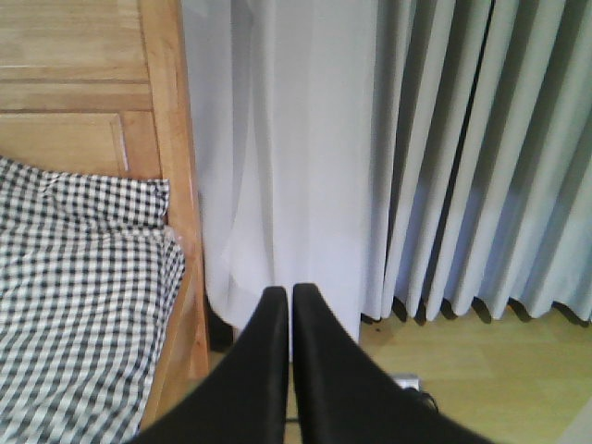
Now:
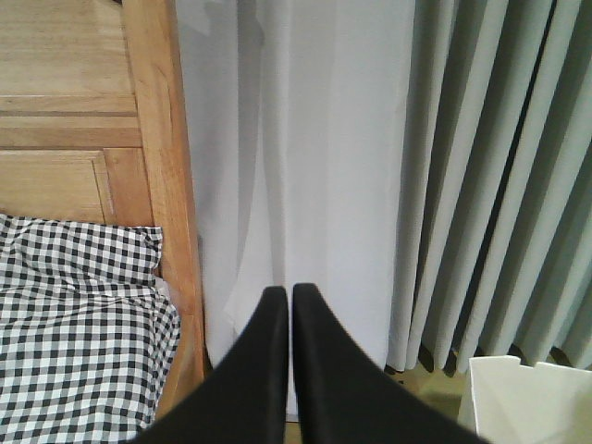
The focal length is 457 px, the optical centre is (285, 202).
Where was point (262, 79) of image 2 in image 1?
[252, 54]
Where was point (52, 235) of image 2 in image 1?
[77, 185]
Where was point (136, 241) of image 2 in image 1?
[147, 192]
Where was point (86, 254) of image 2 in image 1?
[106, 201]
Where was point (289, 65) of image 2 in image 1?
[275, 41]
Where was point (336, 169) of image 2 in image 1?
[315, 133]
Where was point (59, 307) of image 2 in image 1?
[88, 238]
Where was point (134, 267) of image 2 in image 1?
[146, 213]
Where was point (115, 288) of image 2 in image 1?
[130, 228]
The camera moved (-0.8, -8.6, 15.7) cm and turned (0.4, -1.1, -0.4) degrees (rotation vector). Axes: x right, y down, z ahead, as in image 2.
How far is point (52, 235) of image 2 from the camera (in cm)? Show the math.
Match in image 1: (77, 185)
Lens distortion: small
Without the rotation = (77, 185) rotated by (-0.4, 1.1, 0.4) degrees = (88, 187)
Disparity in y = 187 - 235 = -48 px
Pixels from centre = 187 - 202 = -15 px
Depth = (focal length * move down - pixels from centre * move ahead) / disparity = (457 * (-8.6) - (-15) * 15.7) / (-48) = (-3930.2 - (-235.5)) / (-48) = -3694.7 / (-48) = 77.0 cm
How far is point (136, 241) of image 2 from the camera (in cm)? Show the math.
Match in image 1: (147, 192)
Lens distortion: small
Without the rotation = (147, 192) rotated by (-0.4, 1.1, 0.4) degrees = (157, 194)
Disparity in y = 194 - 241 = -47 px
Pixels from centre = 194 - 202 = -8 px
Depth = (focal length * move down - pixels from centre * move ahead) / disparity = (457 * (-8.6) - (-8) * 15.7) / (-47) = (-3930.2 - (-125.6)) / (-47) = -3804.6 / (-47) = 80.9 cm
